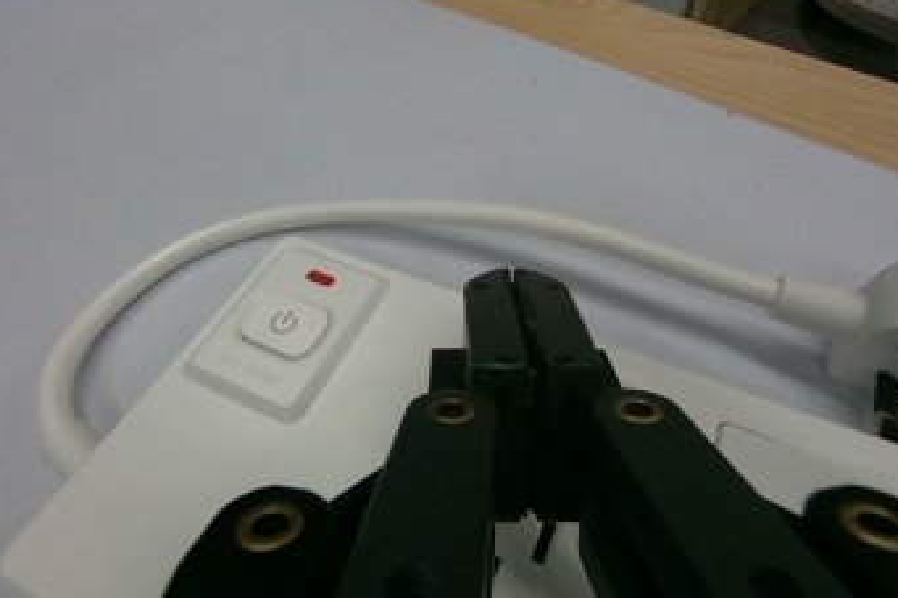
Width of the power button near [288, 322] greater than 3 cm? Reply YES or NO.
NO
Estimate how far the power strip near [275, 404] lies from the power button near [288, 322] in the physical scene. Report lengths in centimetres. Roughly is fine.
2
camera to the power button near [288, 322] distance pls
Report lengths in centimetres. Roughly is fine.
12
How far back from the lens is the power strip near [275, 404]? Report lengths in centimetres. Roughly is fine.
11
